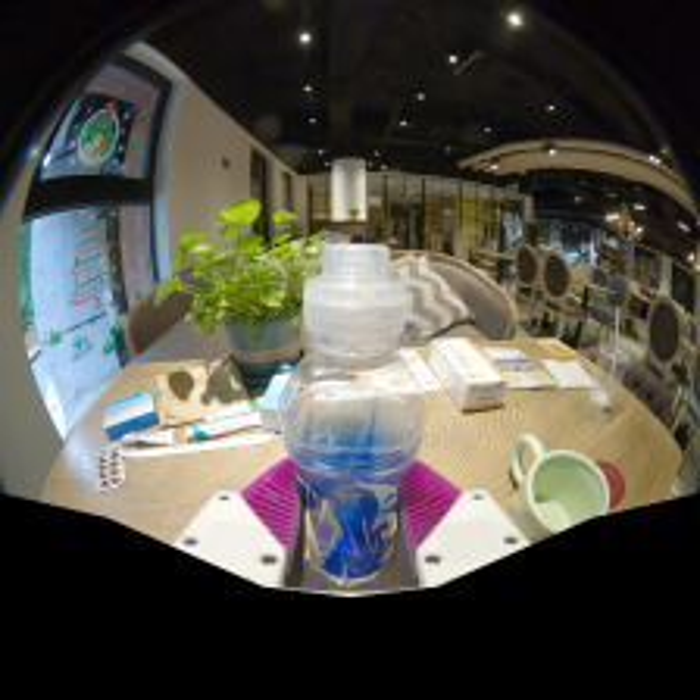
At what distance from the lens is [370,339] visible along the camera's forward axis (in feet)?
0.294

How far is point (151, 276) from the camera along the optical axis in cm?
138.6

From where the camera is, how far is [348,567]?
0.377 ft

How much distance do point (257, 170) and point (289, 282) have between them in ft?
13.133

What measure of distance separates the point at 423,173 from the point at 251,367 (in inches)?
248.20

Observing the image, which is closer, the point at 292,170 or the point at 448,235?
the point at 292,170

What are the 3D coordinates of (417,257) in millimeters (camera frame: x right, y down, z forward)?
(347, -481, 1366)

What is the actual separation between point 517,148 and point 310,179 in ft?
15.310

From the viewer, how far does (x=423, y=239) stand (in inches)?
229.23

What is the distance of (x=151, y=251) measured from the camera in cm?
132.5

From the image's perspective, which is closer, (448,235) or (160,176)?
(160,176)

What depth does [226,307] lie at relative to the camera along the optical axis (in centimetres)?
37.7

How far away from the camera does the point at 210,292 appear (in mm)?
367

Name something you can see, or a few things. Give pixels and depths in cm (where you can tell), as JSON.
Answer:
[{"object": "round wooden table", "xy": [470, 439], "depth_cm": 32.5}, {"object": "clear plastic water bottle", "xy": [351, 423]}, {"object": "pale green cup", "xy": [564, 485], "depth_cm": 18.2}, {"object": "leafy green plant", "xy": [257, 276], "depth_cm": 36.7}, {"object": "framed screen", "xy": [101, 132]}]

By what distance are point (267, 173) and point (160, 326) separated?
374.5 cm

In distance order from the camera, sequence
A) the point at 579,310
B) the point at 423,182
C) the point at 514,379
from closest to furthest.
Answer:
the point at 514,379 < the point at 579,310 < the point at 423,182

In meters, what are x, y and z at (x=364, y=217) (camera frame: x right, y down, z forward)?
(0.233, -2.482, 4.746)

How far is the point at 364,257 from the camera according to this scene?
0.089 metres
